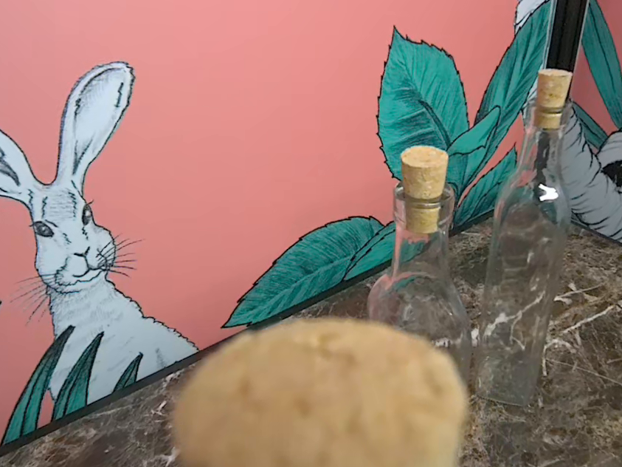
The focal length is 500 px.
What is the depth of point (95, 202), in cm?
43.6
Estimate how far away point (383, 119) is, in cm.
59.9
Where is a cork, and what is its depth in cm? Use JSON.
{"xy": [423, 159], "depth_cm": 23.2}
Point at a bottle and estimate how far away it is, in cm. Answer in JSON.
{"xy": [527, 230], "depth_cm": 37.1}
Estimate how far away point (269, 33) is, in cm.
47.9
